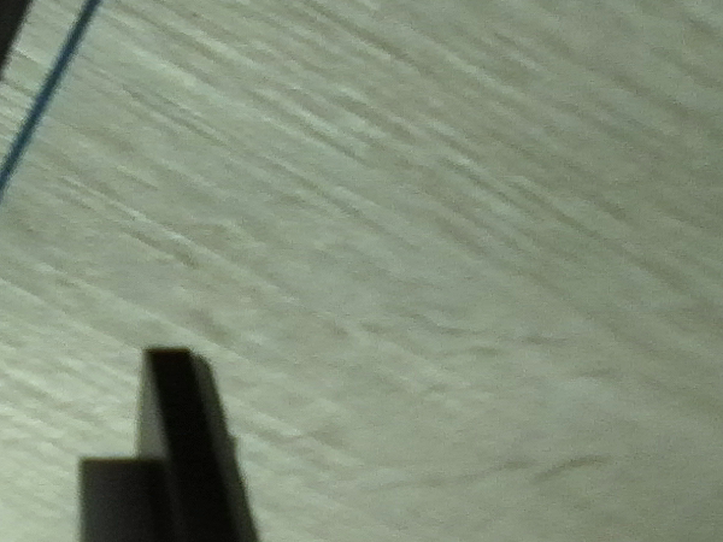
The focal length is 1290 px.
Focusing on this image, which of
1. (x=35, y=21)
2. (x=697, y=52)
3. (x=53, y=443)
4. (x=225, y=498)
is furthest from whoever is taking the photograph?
(x=697, y=52)

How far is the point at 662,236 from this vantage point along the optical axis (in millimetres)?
334

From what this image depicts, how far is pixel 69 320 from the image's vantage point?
0.295m

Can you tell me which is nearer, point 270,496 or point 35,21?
point 35,21

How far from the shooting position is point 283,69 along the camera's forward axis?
0.298 metres

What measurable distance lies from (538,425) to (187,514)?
0.227m

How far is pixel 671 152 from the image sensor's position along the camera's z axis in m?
0.330

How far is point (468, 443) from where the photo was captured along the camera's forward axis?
33.2cm

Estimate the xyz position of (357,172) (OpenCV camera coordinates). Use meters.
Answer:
(-0.002, -0.022, 0.309)

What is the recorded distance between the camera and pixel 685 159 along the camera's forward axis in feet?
1.089

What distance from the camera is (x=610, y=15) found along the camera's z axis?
31.9 cm

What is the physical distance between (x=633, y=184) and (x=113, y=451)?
13.6cm

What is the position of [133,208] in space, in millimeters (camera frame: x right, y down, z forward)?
(-51, -14, 294)

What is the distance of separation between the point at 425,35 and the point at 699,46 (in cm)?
6.4

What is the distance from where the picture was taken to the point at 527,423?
0.335 metres

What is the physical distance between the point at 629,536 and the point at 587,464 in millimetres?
24

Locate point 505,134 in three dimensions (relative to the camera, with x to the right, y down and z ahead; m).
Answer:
(0.031, -0.031, 0.318)

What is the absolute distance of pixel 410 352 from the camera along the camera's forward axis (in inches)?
12.68

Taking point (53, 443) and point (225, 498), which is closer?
point (225, 498)

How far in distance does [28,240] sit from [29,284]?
0.010 meters

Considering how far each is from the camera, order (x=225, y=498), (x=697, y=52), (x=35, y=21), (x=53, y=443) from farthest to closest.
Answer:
(x=697, y=52)
(x=53, y=443)
(x=35, y=21)
(x=225, y=498)

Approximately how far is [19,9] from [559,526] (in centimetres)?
18.5

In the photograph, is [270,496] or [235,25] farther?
[270,496]
